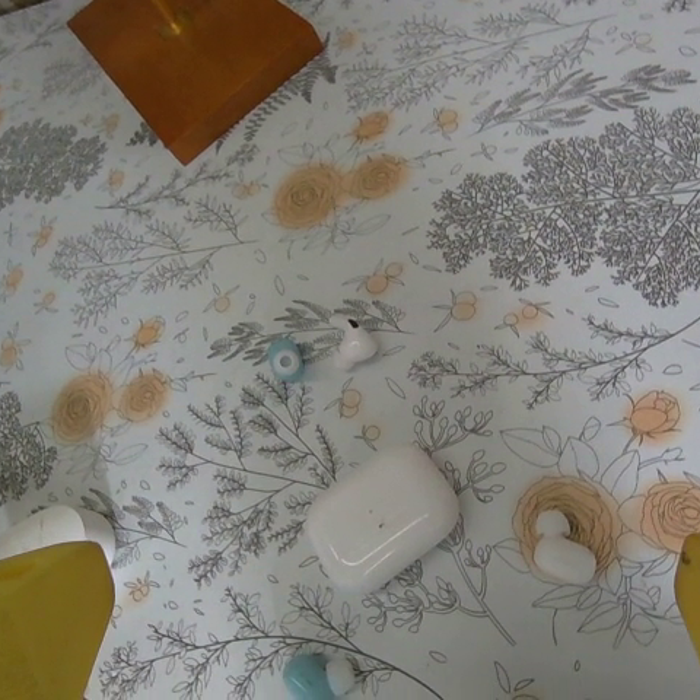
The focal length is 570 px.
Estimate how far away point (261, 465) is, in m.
0.268
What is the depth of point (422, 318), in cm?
27.2
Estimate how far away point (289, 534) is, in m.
0.250
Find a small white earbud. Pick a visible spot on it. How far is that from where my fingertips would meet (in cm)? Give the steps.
Where the fingertips would meet: pixel (395, 566), depth ≈ 9.3 cm
Small white earbud: pixel (560, 557), depth ≈ 20.4 cm
Forward = object depth − fingertip depth = 20.4 − 9.3 = 11.1 cm
Right of the fingertips ≈ 6.1 cm
Down from the fingertips ≈ 4.0 cm
Straight-line distance = √(forward² + right² + down²) = √(11.1² + 6.1² + 4.0²) = 13.3 cm
